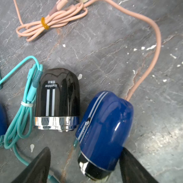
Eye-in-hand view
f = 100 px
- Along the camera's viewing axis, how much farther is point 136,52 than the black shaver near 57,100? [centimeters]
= 2.5
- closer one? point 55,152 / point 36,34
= point 55,152
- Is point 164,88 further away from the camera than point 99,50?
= No.
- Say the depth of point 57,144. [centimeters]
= 13.6
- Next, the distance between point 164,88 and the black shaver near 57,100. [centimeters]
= 12.2
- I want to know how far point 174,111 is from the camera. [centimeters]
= 11.9
